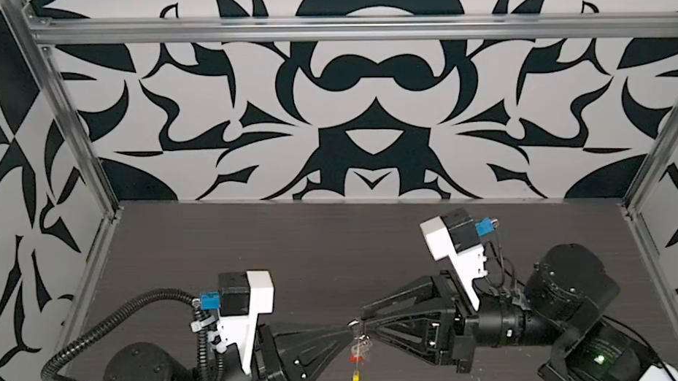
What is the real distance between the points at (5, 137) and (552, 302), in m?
0.894
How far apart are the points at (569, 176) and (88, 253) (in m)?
1.066
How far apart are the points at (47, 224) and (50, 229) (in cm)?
1.3
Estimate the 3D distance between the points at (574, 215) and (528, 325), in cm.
79.4
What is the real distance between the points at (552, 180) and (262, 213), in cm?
65.0
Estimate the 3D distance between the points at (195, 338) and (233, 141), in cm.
73.4
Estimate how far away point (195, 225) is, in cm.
125.4
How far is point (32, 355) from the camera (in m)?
0.984
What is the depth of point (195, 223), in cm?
125.4
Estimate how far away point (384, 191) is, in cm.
125.4
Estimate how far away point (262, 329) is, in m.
0.539
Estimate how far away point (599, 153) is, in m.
1.178
